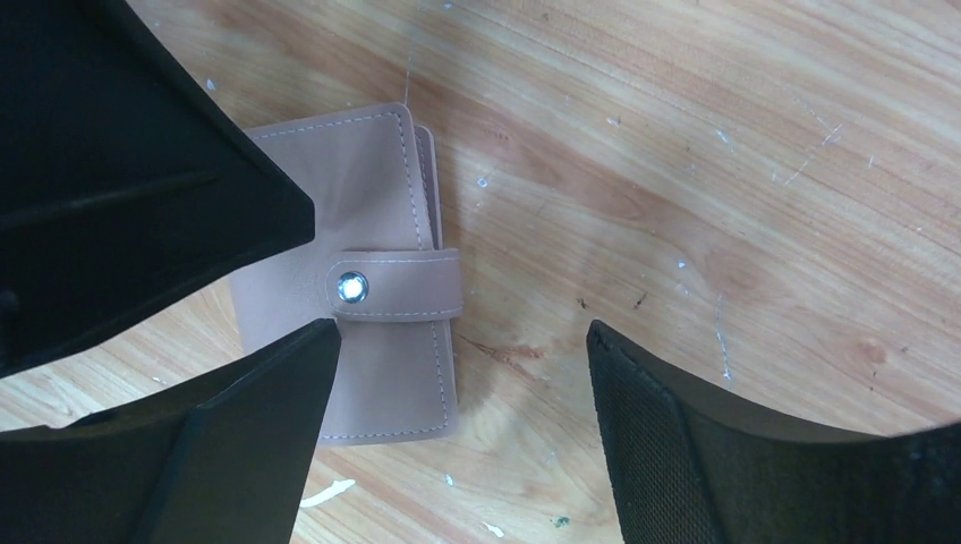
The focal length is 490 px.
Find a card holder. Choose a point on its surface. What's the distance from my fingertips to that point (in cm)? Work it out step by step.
Where the fingertips would meet: at (456, 333), depth ≈ 14.9 cm
Card holder: at (372, 277), depth ≈ 14.5 cm
Ahead = object depth − fingertip depth = 14.5 − 14.9 = -0.4 cm
Right of the fingertips ≈ -2.5 cm
Down from the fingertips ≈ -1.7 cm
Straight-line distance = √(ahead² + right² + down²) = √((-0.4)² + (-2.5)² + (-1.7)²) = 3.0 cm
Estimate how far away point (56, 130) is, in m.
0.08
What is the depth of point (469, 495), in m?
0.18
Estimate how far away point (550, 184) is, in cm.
15.8
